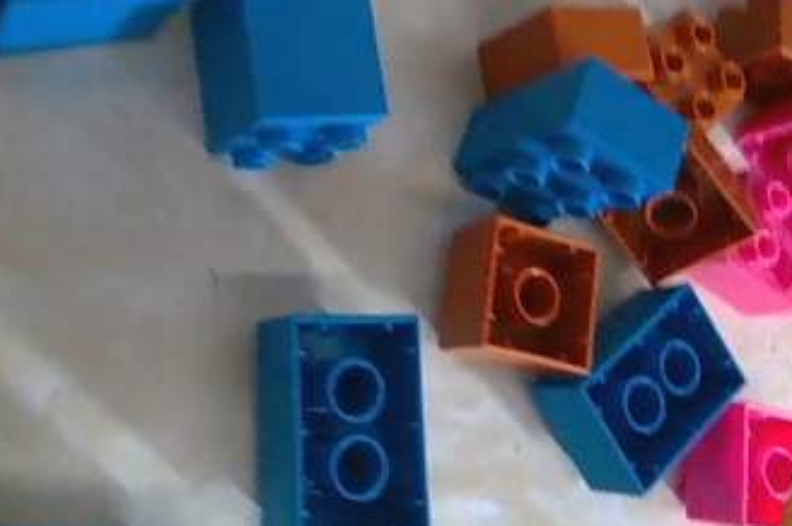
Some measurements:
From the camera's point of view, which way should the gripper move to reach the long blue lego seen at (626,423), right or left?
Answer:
Right.
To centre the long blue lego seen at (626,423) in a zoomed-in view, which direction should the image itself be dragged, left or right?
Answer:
Left.
